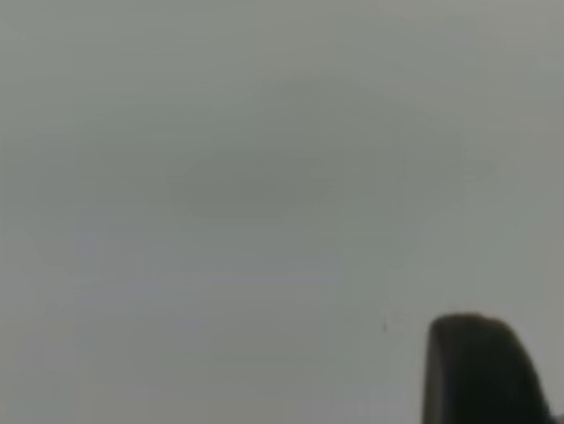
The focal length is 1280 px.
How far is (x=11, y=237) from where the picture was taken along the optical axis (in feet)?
1.579

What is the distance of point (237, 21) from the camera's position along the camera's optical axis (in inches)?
20.49

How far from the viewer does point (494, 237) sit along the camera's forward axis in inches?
19.30

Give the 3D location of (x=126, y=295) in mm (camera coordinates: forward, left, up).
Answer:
(475, 58, -31)

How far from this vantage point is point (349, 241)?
1.597 feet

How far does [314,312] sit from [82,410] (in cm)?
9.1

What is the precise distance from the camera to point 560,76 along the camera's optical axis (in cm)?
51.7

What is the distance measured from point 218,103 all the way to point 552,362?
160 millimetres

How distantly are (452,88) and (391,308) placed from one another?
0.314 feet

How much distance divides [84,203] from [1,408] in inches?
3.24

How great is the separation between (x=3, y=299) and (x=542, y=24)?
24.2cm

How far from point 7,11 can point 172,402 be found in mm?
176

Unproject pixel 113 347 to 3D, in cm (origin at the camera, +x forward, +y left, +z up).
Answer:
(46.7, 6.1, -4.9)

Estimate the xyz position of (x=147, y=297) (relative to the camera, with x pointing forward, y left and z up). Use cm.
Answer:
(47.5, 5.0, -3.2)

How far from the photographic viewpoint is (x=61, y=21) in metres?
0.517

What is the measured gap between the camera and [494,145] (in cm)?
50.4

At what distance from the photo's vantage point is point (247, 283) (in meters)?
0.479

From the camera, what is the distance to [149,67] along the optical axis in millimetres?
511
